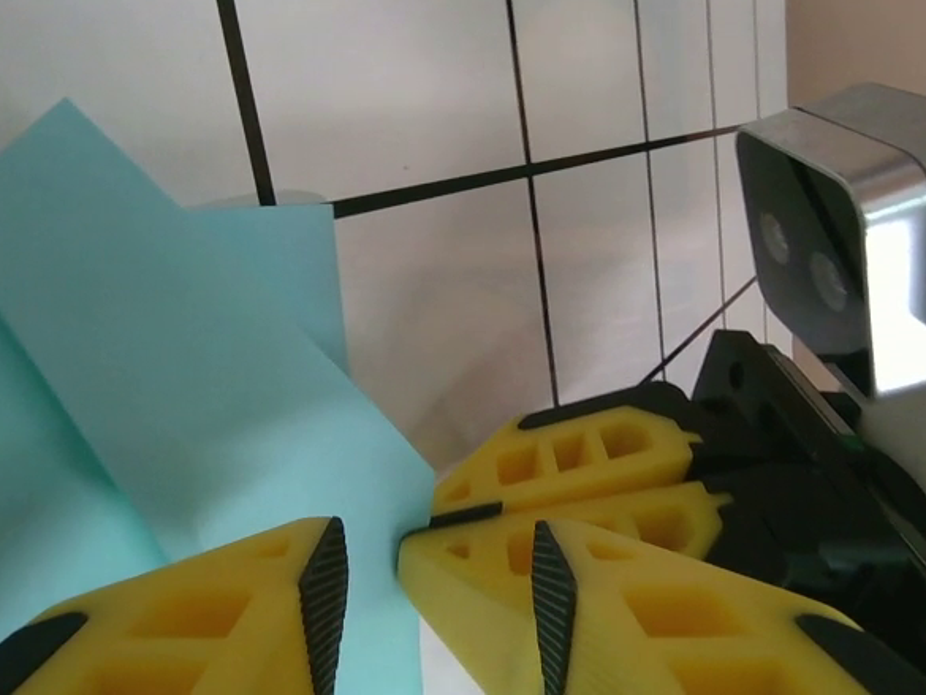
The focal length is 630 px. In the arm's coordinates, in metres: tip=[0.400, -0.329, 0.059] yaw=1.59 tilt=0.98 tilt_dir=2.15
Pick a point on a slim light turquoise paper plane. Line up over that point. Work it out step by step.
Slim light turquoise paper plane: at (117, 347)
Going straight down, the gripper lands at: (277, 498)
Gap right in the picture ~ -0.027 m
Gap up in the picture ~ 0.030 m
Picture right, in the arm's axes = (cos(yaw), sin(yaw)) = (cos(1.59), sin(1.59)) = (-0.019, 1.000)
Picture up, in the arm's axes = (-sin(yaw), cos(yaw)) = (-1.000, -0.019)
Move = gap right * picture right + gap up * picture up = -0.027 * (-0.019, 1.000) + 0.030 * (-1.000, -0.019) = (-0.029, -0.028) m
Goal = tip + move = (0.400, -0.329) + (-0.029, -0.028) = (0.371, -0.357) m
Length of the move = sqrt((-0.029)**2 + (-0.028)**2) = 0.040 m
Lined up before moving (within 0.02 m)? 0.040 >= 0.02, so no
